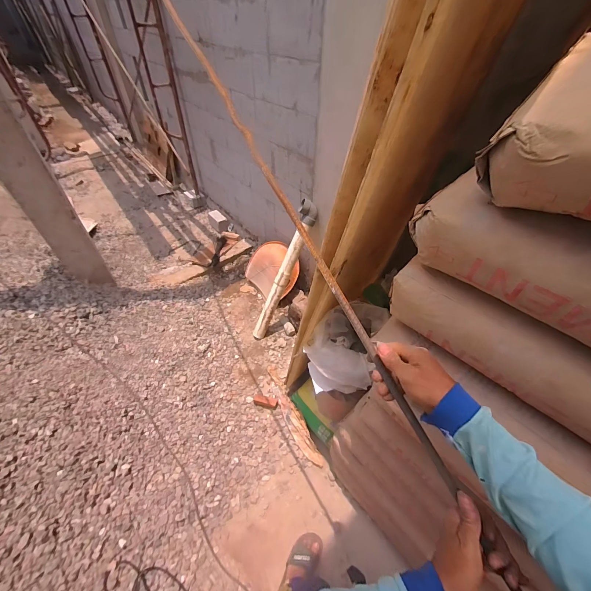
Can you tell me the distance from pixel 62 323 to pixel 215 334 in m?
0.809

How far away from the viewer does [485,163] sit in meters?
0.346

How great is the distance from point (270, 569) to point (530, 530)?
116.4 cm

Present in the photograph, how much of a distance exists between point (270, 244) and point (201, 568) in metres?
1.746

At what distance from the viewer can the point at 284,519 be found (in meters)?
1.196

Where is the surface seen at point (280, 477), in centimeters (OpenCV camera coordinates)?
(-7.1, 85.1, 132.0)

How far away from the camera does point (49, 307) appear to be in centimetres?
154.2

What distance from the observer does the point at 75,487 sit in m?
1.038

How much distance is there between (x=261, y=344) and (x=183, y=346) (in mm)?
483

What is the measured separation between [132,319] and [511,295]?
74.42 inches

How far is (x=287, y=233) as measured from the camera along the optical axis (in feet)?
6.823

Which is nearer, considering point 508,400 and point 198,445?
point 508,400

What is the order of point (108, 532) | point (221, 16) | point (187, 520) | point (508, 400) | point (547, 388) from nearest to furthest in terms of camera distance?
point (547, 388)
point (508, 400)
point (108, 532)
point (187, 520)
point (221, 16)

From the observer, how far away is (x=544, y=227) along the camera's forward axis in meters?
0.346

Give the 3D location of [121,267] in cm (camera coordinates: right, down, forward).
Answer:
(-149.4, -24.1, 242.4)

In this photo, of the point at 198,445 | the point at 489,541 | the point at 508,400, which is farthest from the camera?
the point at 198,445

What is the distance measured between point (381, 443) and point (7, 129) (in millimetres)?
1940

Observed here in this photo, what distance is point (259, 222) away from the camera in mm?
2386

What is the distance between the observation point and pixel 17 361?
126.7cm

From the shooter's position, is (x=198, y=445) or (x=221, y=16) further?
(x=221, y=16)

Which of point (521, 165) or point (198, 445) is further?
point (198, 445)

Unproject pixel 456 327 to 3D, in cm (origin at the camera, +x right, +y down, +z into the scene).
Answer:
(26.8, 5.4, 47.1)

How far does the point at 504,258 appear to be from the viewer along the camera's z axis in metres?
0.366
